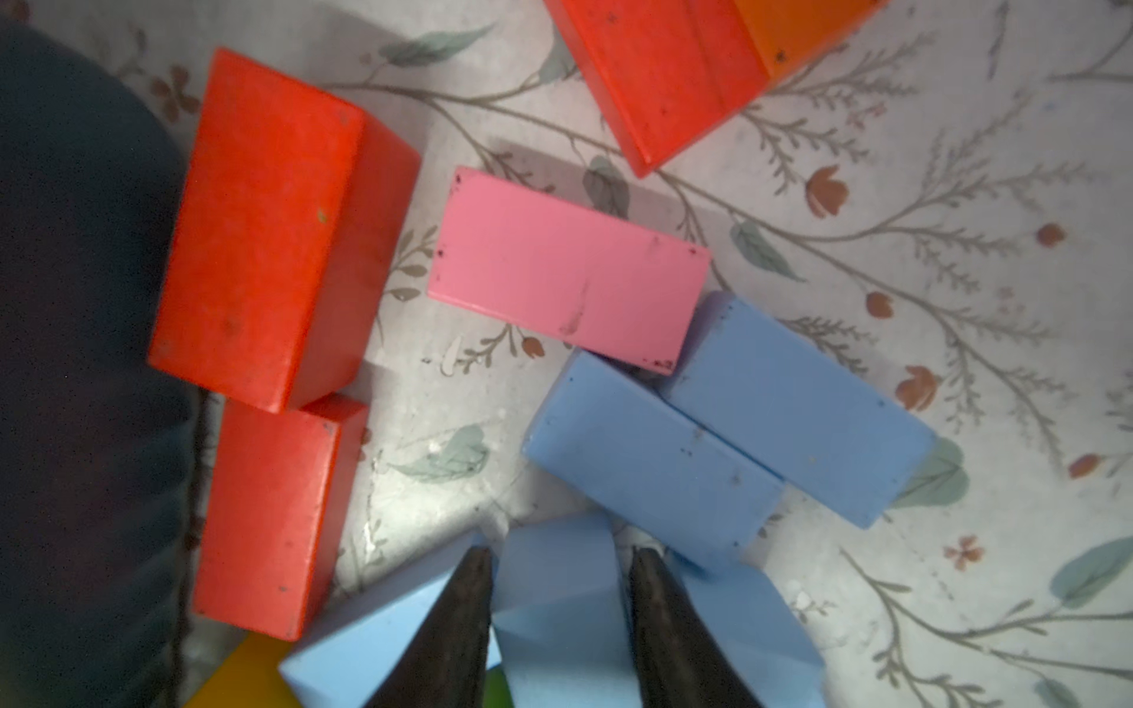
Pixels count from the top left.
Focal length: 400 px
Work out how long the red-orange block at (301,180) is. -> 5.9cm
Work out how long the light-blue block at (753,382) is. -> 6.3cm
